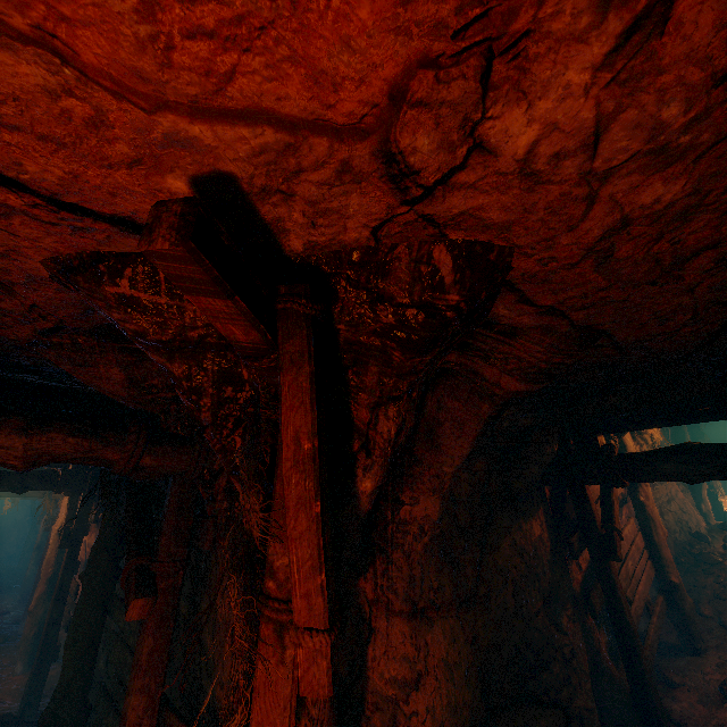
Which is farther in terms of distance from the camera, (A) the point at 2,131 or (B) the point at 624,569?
(B) the point at 624,569

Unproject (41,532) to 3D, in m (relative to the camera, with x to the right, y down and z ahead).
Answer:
(-12.33, 6.46, 13.92)

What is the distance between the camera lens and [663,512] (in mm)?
9391

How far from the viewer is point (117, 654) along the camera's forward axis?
3.88 metres

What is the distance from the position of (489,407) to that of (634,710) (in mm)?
4987

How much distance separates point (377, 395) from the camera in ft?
7.16

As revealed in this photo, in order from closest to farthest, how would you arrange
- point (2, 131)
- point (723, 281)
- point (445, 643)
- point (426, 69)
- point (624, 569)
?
point (426, 69) → point (2, 131) → point (723, 281) → point (445, 643) → point (624, 569)

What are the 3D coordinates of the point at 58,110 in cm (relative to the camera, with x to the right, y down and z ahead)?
(-90, -75, 108)

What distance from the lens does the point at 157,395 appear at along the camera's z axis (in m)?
2.83

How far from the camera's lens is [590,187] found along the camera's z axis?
4.55 ft

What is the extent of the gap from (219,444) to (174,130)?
178cm

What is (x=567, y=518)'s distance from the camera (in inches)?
206

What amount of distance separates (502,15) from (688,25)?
522 millimetres

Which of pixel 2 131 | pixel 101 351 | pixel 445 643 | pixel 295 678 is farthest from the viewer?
pixel 445 643

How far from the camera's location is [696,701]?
5.27 m

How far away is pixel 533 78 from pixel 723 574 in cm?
1107

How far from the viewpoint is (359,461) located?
7.56 feet

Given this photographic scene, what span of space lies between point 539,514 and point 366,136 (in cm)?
463

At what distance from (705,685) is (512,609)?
4.53m

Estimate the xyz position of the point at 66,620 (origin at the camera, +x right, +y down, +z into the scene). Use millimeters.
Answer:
(-5452, 4722, 6672)

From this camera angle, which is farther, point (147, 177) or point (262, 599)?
point (262, 599)

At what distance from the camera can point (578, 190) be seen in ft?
4.58

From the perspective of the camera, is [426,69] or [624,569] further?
[624,569]
